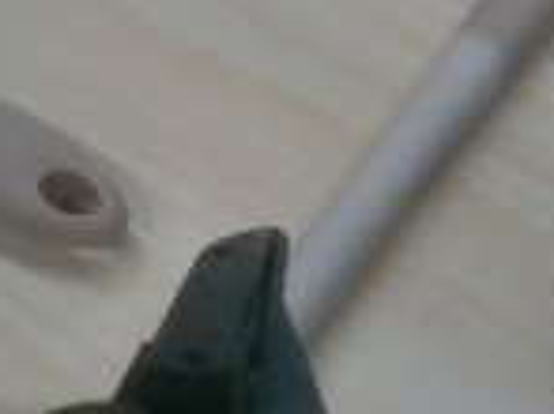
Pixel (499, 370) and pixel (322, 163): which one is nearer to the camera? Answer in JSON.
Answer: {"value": "pixel (499, 370)"}
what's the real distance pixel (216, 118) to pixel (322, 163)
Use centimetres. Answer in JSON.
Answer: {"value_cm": 2.8}
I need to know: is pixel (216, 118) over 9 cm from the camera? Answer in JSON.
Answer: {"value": true}
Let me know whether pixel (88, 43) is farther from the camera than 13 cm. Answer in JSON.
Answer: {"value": true}
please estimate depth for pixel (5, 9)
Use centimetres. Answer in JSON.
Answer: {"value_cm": 21.8}
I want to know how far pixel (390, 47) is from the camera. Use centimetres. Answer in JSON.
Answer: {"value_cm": 20.5}
